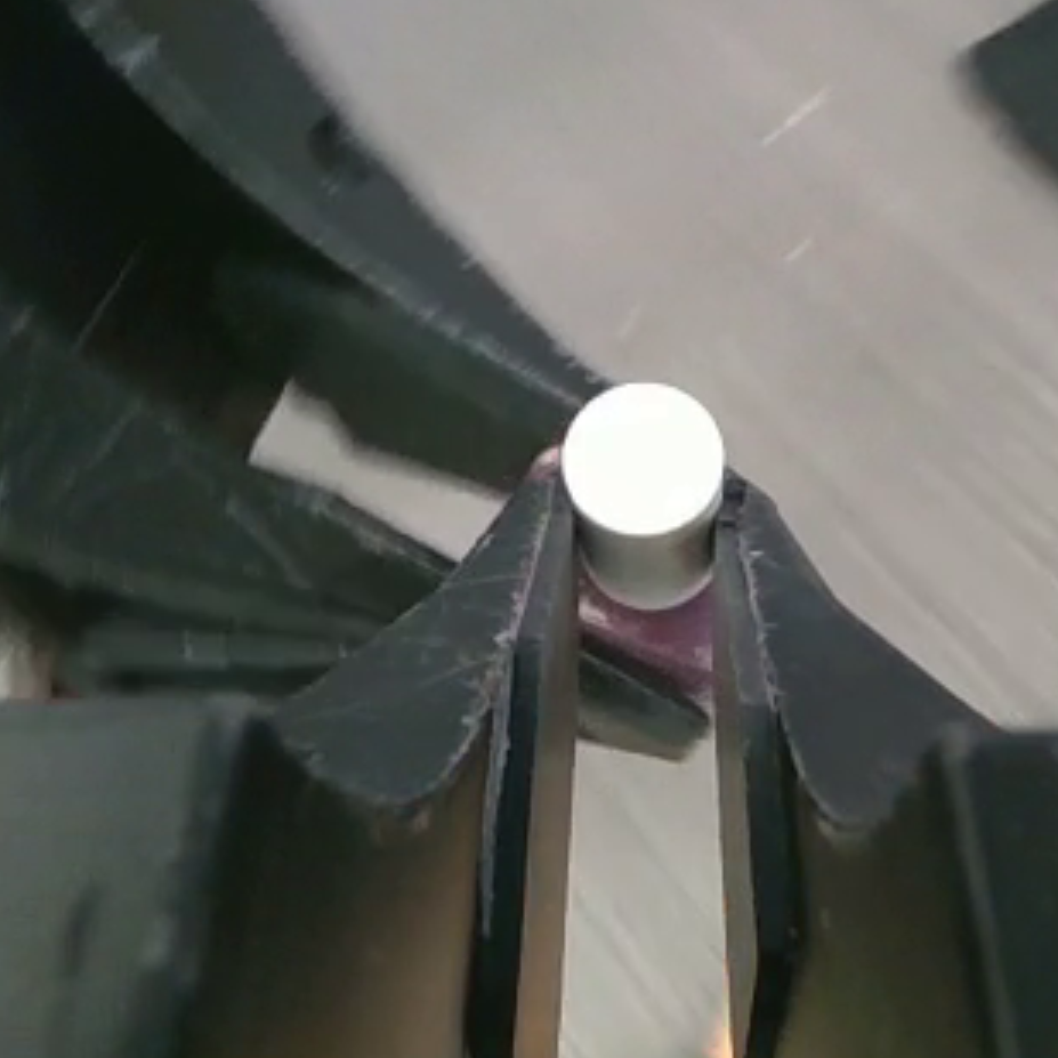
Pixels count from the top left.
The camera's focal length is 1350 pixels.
Operator: The white cap @ (641, 453): how wide (centimeters)?
Robot: 1.5cm.
